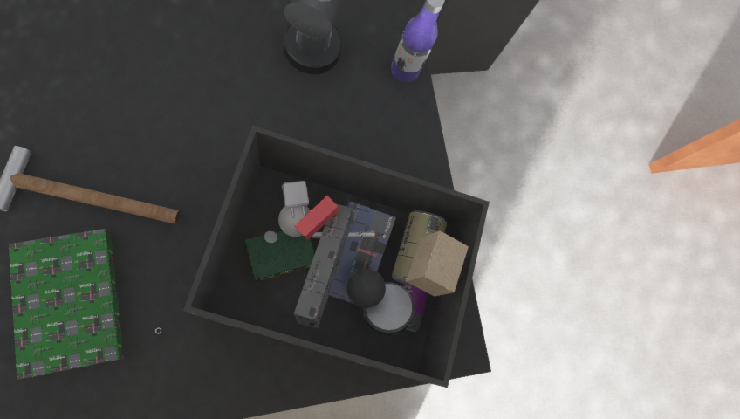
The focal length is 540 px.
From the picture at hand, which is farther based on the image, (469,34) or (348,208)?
(469,34)

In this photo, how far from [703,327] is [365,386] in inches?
67.93

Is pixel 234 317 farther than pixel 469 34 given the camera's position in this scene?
No

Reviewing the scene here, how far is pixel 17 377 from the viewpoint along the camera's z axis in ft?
2.727

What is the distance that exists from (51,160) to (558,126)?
183.6cm

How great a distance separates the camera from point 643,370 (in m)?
1.988

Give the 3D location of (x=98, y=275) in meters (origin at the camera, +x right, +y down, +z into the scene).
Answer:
(-0.449, 0.109, 0.886)

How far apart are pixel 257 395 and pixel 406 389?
3.375 ft

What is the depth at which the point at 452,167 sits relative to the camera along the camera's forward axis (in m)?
2.071

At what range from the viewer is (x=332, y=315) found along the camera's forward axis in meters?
0.957

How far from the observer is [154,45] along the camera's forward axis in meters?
1.033

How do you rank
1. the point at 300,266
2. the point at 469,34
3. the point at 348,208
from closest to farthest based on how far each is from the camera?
the point at 348,208 < the point at 300,266 < the point at 469,34

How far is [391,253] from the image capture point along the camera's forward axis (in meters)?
1.001

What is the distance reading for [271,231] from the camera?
94.3cm

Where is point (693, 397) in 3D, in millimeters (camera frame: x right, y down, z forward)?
(1201, 698, 1992)

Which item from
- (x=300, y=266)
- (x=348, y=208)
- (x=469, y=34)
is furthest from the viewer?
(x=469, y=34)

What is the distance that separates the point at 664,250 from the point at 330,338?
1709 mm

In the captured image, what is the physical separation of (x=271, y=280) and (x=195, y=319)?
0.144 m

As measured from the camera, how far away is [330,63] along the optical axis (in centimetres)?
104.7

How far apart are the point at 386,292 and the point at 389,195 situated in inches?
6.93

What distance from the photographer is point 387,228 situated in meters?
0.924

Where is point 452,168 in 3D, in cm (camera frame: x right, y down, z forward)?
(31.8, -16.0, 207.0)
